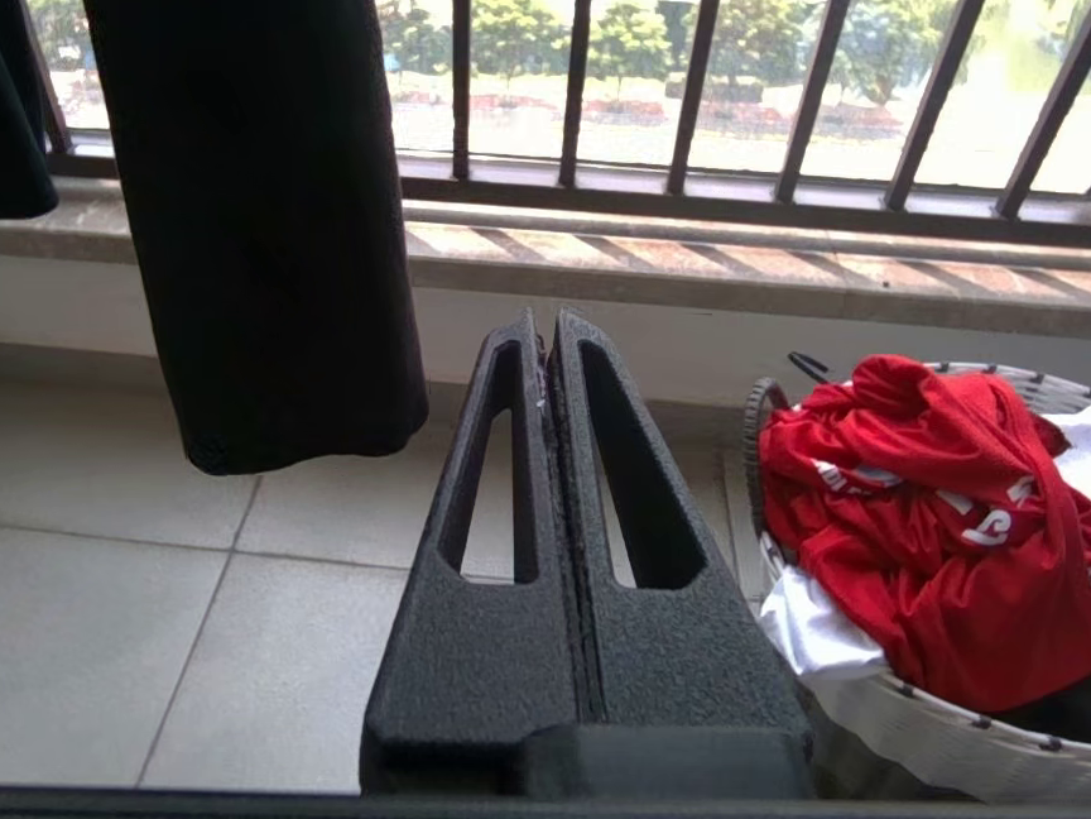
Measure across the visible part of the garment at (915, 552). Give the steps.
Real size ≈ 15.7 cm
Endpoints: (835, 602), (1054, 469)
Apparent size = sqrt((1054 - 835)^2 + (602 - 469)^2) = 256 px
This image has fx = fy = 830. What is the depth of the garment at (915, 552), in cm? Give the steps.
Depth = focal length * real size / apparent size = 830 * 15.7 / 256 = 50.9 cm
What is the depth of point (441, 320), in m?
1.00
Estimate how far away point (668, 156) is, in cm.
95.1
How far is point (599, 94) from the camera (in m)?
0.93
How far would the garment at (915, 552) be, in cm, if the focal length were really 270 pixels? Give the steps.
Depth = focal length * real size / apparent size = 270 * 15.7 / 256 = 16.6 cm
